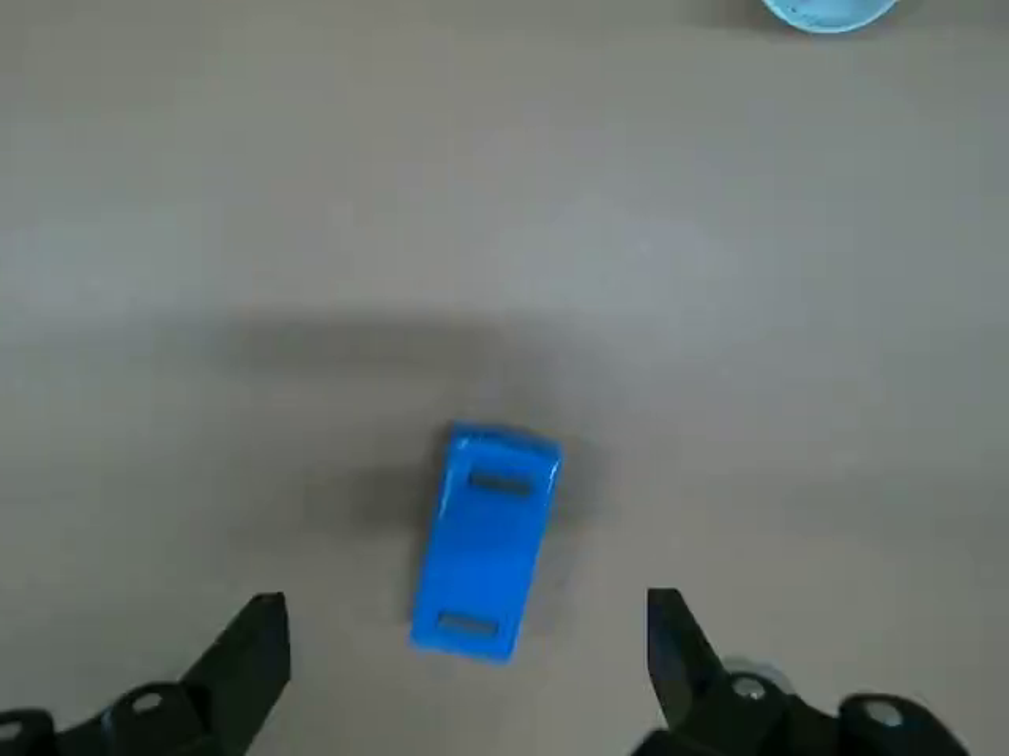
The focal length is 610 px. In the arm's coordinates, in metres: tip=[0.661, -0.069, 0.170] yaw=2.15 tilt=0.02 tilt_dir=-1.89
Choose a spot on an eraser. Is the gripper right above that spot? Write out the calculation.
Eraser: at (486, 539)
Spot straight below the gripper: (493, 470)
Offset right in the image ~ -0.003 m
Offset up in the image ~ -0.034 m
Image right, in the arm's axes = (cos(yaw), sin(yaw)) = (cos(2.15), sin(2.15)) = (-0.547, 0.837)
Image up, in the arm's axes = (-sin(yaw), cos(yaw)) = (-0.837, -0.547)
Move = offset right * image right + offset up * image up = -0.003 * (-0.547, 0.837) + (-0.034) * (-0.837, -0.547) = (0.030, 0.016) m
New position = tip + move = (0.661, -0.069) + (0.030, 0.016) = (0.691, -0.053) m
Distance to move = sqrt(0.030**2 + 0.016**2) = 0.034 m
Lined up (within 0.02 m)? 0.034 >= 0.02, so no
